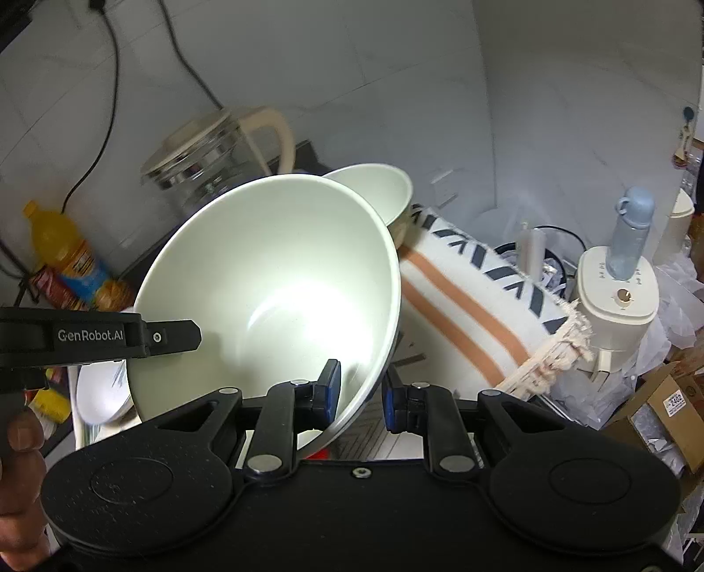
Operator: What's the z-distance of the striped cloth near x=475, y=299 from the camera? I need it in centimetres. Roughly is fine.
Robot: Approx. 31 centimeters
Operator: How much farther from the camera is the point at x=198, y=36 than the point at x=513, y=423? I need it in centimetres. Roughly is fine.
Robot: Approx. 29 centimeters
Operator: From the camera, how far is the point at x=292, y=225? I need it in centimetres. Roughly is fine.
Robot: Approx. 17 centimeters
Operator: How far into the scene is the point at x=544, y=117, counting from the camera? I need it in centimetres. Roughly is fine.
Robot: Approx. 67 centimeters
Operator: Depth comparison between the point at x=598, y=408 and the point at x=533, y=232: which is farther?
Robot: The point at x=533, y=232
